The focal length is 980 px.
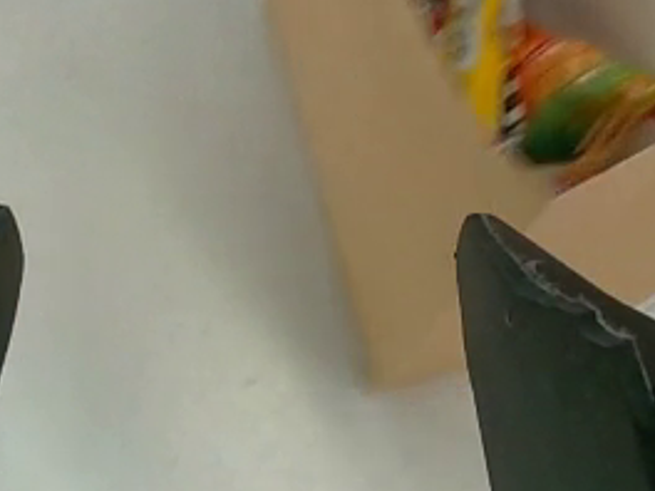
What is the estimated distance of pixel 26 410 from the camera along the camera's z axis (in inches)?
17.32

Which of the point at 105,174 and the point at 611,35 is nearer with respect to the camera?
the point at 611,35

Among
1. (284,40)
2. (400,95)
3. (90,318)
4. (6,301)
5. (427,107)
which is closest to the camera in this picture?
(6,301)

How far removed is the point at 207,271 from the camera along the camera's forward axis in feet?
1.53

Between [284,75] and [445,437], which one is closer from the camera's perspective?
[445,437]

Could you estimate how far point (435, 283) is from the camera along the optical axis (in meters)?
0.32

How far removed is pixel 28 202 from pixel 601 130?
0.27 m

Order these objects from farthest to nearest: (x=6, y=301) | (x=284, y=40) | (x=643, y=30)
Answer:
(x=284, y=40), (x=643, y=30), (x=6, y=301)

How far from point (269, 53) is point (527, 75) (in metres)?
0.17

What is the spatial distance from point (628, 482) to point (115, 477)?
381 mm

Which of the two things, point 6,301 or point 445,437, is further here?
point 445,437

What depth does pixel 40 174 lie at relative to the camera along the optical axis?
0.47 m

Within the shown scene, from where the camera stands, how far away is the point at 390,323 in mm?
404

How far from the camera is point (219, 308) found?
463 mm

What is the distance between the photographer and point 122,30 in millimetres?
499

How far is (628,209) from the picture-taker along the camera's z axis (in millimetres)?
244

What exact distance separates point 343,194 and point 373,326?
60 millimetres

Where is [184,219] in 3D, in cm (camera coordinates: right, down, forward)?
(-7.0, -1.3, 47.3)

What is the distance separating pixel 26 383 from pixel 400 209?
20.7 cm

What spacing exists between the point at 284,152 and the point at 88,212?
101 mm

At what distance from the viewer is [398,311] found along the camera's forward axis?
1.257ft

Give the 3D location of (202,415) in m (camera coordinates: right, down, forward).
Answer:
(-0.057, 0.076, 0.448)

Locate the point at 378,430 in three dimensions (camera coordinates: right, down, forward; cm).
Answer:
(2.2, 8.2, 45.4)
